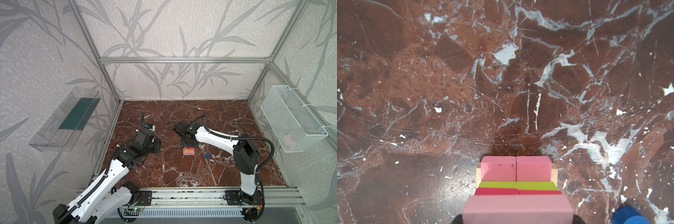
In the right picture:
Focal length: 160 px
How far apart are the fingertips and the tower near (516, 170)? Give it in centimeters. Tell me briefly.
About 4.3 centimetres straight-line.
